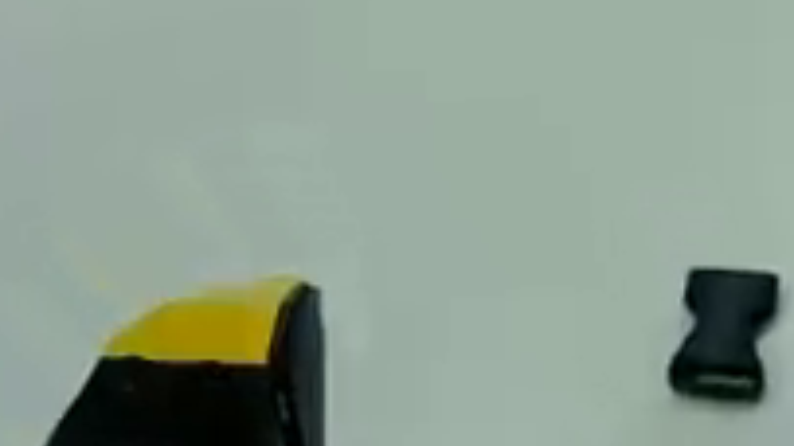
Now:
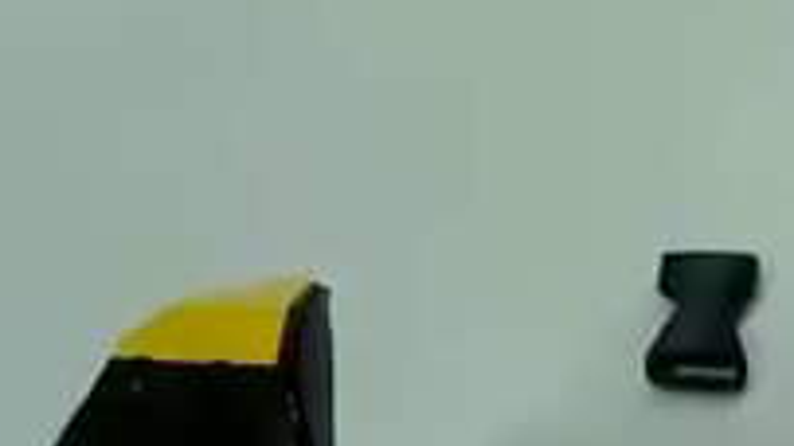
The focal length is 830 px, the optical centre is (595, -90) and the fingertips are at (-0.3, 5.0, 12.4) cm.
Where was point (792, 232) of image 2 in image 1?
out of view
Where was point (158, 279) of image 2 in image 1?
[171, 278]
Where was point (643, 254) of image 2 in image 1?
[670, 272]
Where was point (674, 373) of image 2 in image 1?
[695, 382]
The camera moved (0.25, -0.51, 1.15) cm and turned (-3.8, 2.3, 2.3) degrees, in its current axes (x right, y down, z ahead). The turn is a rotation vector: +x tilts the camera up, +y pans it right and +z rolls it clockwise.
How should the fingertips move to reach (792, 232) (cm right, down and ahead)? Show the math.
Match in image 1: out of view, so can't triangulate
Depth by eye ~ 15.9 cm
Right of the camera ~ 4.1 cm
Down from the camera ~ 6.7 cm
From the fingertips = (right, down, depth) - fingertips = (4.1, 6.7, 15.9) - (-0.3, 5.0, 12.4) = (4.4, 1.7, 3.5) cm
Between the fingers? no
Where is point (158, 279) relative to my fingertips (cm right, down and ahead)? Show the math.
Match in image 1: (171, 278)
Lens distortion: too large to triangulate
Depth by eye ~ 18.5 cm
Right of the camera ~ -11.8 cm
Down from the camera ~ 9.9 cm
From the fingertips = (right, down, depth) - fingertips = (-11.8, 9.9, 18.5) - (-0.3, 5.0, 12.4) = (-11.5, 4.9, 6.1) cm
Between the fingers? no
